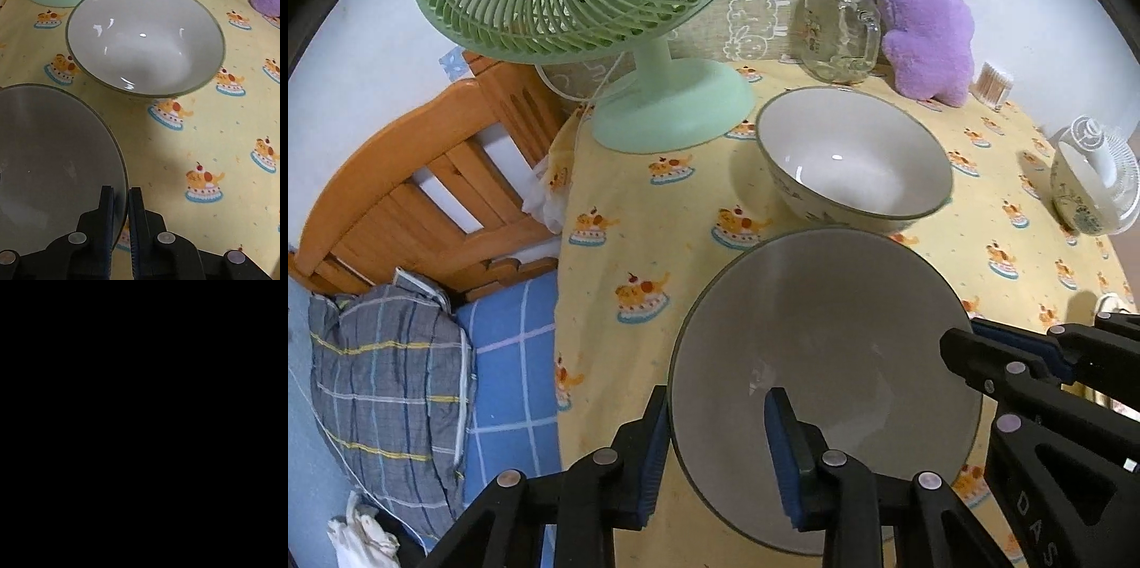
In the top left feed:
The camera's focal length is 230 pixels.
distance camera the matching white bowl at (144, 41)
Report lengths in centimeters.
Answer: The matching white bowl at (144, 41) sits about 20.4 cm away.
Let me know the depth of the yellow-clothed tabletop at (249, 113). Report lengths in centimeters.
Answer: About 22.6 cm from the camera.
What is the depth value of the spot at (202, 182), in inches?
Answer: The spot at (202, 182) sits about 7.9 in away.
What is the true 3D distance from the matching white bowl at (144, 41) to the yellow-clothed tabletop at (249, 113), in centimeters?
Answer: Somewhere around 13.4 cm.
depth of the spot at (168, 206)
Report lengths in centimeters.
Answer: 19.0 cm from the camera.
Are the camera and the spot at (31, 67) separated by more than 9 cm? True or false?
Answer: true
